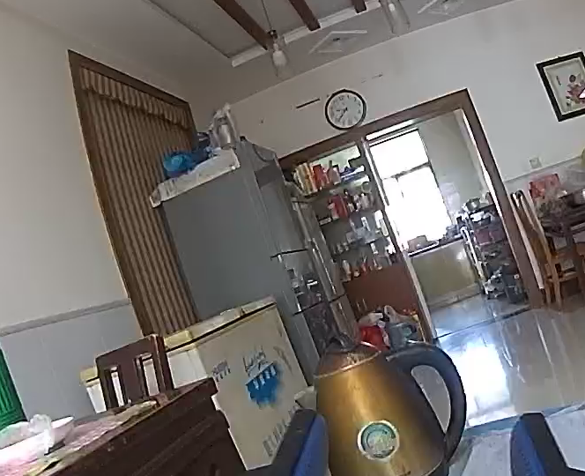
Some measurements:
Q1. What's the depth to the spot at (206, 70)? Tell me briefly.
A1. Roughly 4.14 meters from the viewpoint.

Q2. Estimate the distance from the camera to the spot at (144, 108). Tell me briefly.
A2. Depth: 3.53 meters.

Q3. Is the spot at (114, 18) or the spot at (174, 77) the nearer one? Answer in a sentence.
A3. The nearer one is the spot at (114, 18).

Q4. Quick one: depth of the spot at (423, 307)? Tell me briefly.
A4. Maybe 4.52 meters.

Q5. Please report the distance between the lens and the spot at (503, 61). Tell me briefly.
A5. Roughly 4.32 meters.

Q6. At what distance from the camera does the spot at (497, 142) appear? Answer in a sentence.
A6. The depth is 4.37 meters.

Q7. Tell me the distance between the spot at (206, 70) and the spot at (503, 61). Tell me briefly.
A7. Close to 2.51 meters.

